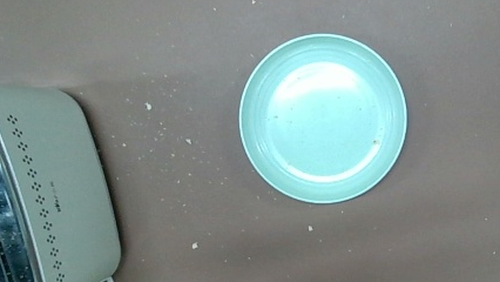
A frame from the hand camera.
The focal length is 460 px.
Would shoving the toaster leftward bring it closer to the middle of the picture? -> No.
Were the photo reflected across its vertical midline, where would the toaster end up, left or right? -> Right.
